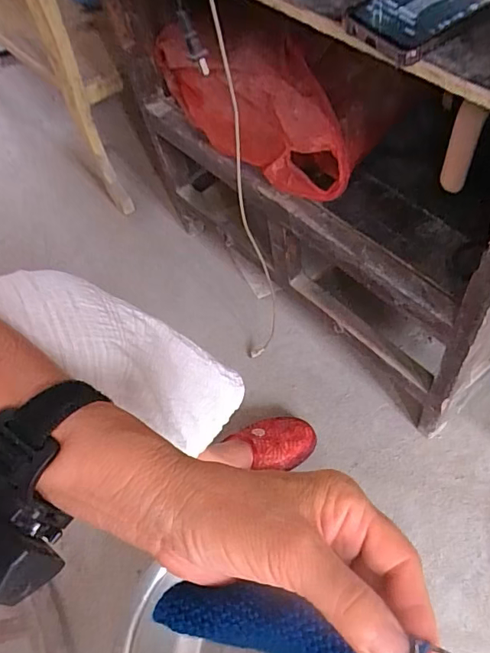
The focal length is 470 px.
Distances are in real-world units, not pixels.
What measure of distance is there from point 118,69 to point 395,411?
0.776 m

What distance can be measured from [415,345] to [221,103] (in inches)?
18.30

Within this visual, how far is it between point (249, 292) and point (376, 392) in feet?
1.028

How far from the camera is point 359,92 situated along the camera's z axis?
0.587 m

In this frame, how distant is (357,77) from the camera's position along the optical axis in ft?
1.957

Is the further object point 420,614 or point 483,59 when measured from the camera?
point 483,59

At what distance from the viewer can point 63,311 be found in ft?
1.021

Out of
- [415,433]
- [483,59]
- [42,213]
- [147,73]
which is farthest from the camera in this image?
[42,213]

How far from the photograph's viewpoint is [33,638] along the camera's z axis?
1.872 ft

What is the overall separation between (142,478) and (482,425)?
25.48 inches

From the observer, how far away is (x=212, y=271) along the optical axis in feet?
3.207

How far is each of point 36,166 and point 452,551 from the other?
48.67 inches

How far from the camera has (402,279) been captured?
0.539 meters

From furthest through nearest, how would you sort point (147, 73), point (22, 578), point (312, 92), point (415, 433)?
point (147, 73) → point (415, 433) → point (312, 92) → point (22, 578)

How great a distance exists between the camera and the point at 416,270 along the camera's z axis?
1.799 feet

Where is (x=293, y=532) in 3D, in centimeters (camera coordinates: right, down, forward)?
(1.9, 8.1, 17.3)

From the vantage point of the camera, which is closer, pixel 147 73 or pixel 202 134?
pixel 202 134

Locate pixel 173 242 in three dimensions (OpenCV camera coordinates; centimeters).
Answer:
(-14.1, -16.1, 105.1)

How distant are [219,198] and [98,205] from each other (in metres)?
0.335

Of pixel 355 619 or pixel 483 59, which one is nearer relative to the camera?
pixel 355 619

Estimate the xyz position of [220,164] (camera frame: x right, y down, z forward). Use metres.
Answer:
(-0.029, -0.215, 0.722)

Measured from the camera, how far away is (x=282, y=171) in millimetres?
643

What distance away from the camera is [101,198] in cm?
115.1
